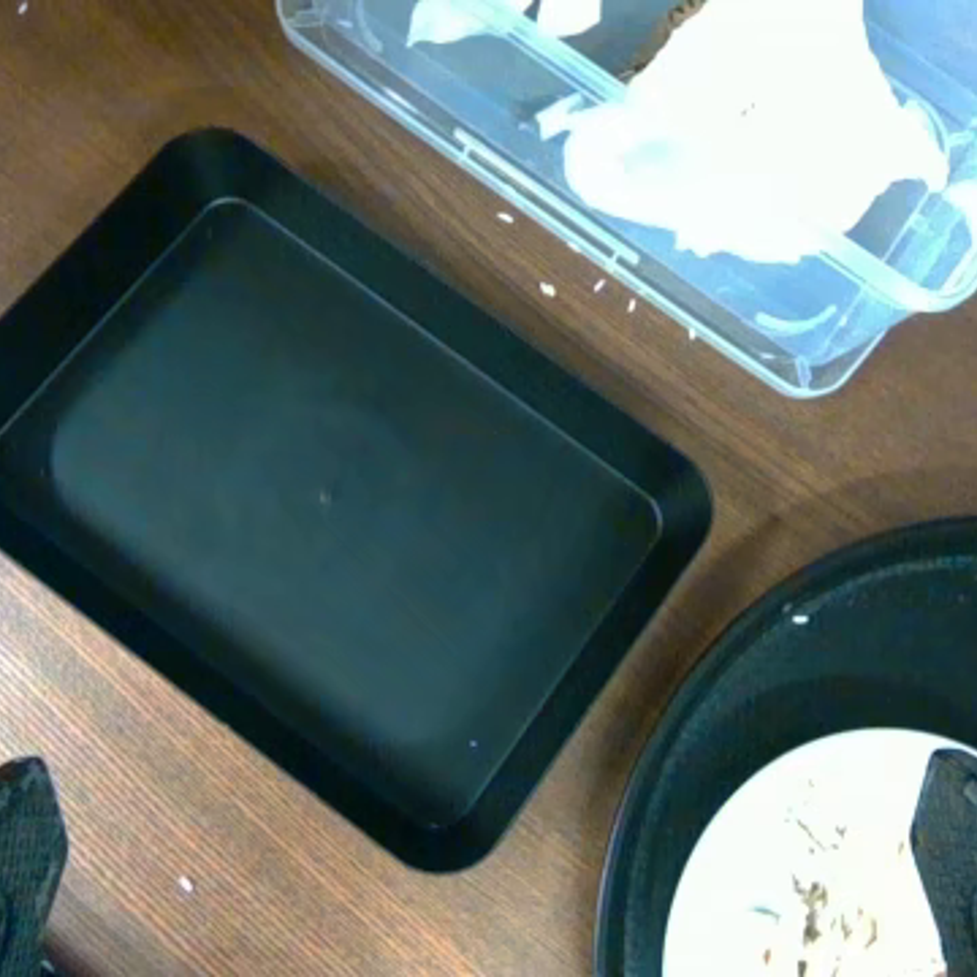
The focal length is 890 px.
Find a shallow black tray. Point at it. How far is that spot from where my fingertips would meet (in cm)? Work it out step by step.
Where the fingertips would meet: at (487, 802), depth ≈ 9.5 cm
Shallow black tray: at (370, 527), depth ≈ 37.4 cm
Ahead = object depth − fingertip depth = 37.4 − 9.5 = 27.9 cm
Right of the fingertips ≈ -5.2 cm
Down from the fingertips ≈ -1.8 cm
Distance = √(ahead² + right² + down²) = √(27.9² + (-5.2)² + (-1.8)²) = 28.4 cm
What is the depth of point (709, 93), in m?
0.402
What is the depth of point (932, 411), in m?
0.411
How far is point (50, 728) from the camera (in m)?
0.346
